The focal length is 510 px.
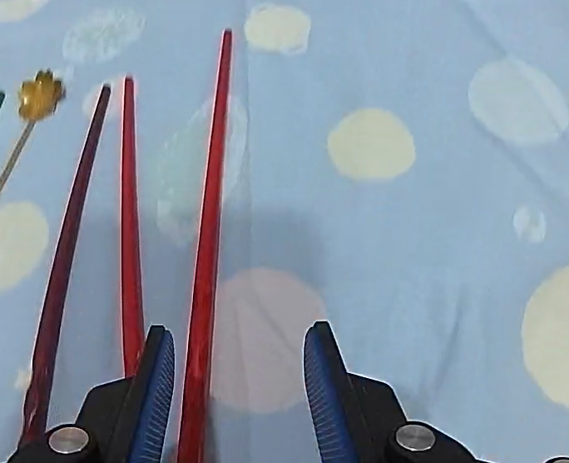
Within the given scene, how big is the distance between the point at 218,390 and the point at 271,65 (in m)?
0.15

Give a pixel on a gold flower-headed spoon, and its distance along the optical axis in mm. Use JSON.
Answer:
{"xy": [41, 96], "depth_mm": 231}

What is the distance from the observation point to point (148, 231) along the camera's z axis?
0.19 m

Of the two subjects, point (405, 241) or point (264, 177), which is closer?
point (405, 241)

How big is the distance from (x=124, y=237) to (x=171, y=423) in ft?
0.24

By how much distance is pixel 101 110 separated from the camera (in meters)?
0.23

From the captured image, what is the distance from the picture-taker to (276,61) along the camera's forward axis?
229 mm

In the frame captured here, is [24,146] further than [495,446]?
Yes

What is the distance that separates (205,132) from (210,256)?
0.06 meters

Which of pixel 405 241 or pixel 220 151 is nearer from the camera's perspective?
pixel 405 241

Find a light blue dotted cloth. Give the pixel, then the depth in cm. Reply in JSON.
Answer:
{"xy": [523, 171], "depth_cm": 18.2}

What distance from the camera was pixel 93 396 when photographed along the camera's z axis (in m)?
0.09

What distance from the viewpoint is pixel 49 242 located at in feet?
0.62

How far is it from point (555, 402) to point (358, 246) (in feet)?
0.28

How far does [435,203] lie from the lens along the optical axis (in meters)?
0.18

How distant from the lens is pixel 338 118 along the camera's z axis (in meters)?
0.21

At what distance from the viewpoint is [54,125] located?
0.749 ft

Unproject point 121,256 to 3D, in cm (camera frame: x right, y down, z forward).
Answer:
(-6.0, 1.0, 18.3)

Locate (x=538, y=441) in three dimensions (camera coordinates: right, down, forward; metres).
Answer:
(0.077, 0.063, 0.132)
